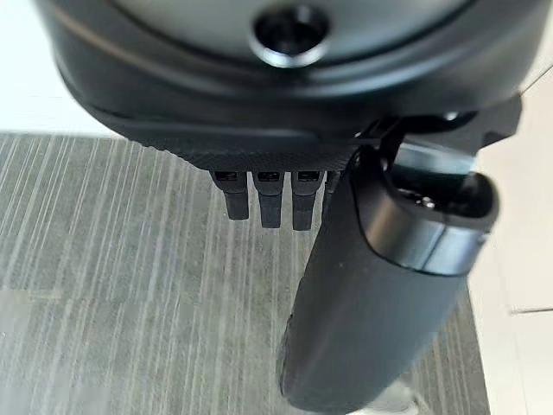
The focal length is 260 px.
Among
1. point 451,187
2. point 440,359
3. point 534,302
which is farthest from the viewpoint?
point 440,359

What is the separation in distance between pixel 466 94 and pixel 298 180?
0.077 meters

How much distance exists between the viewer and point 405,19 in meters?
0.043

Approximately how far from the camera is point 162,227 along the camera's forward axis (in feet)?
1.917

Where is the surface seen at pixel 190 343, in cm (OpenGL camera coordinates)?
(-19.5, -24.5, -52.0)

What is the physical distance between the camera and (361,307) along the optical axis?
66 mm

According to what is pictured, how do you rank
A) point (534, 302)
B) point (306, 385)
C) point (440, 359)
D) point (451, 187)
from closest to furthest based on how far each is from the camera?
point (451, 187) → point (306, 385) → point (534, 302) → point (440, 359)

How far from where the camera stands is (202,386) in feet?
1.635

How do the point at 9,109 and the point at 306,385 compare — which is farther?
the point at 9,109

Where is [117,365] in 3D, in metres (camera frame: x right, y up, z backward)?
(-0.330, -0.280, -0.505)

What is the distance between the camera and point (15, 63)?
0.442 meters

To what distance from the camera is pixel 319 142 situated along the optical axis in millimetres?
67

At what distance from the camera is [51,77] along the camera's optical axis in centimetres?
47.3

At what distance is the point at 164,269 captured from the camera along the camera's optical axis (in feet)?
1.836

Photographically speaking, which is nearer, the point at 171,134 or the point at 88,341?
the point at 171,134

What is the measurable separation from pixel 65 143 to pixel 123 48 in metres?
0.779

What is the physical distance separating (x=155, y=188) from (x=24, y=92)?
297 mm

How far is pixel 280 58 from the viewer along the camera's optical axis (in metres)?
0.050

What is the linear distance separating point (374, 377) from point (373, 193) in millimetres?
52

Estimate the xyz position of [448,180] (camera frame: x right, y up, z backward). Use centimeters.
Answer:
(3.6, 0.9, -6.0)

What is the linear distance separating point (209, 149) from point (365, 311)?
59mm

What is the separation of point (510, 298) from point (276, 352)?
18.08 inches

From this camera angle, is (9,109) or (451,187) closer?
(451,187)
